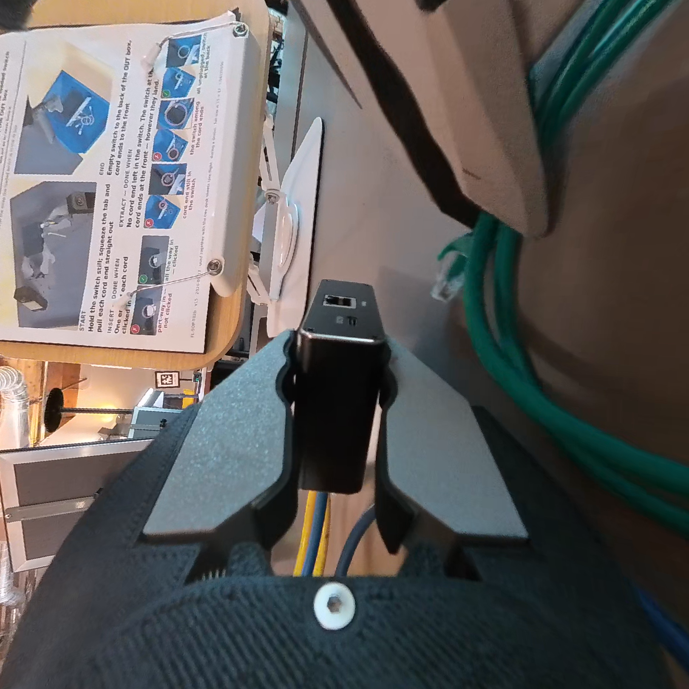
Prompt: Which is the more distant of the spot at pixel <202, 86> and the spot at pixel <688, 131>? Reply in plain English.
Response: I'd go with the spot at pixel <202, 86>.

Prompt: What's the distance from my viewpoint to the spot at pixel <401, 421>? Reply in plain English.
Response: 3.4 inches, roughly.

Prompt: Is the spot at pixel <214, 334> or the spot at pixel <481, 568> the nearer one? Reply in plain English.
Response: It looks like the spot at pixel <481, 568> is nearer.

Prompt: Who is nearer to the camera, the spot at pixel <439, 594> or the spot at pixel <620, 41>? Reply in plain English.
Response: That's the spot at pixel <439, 594>.

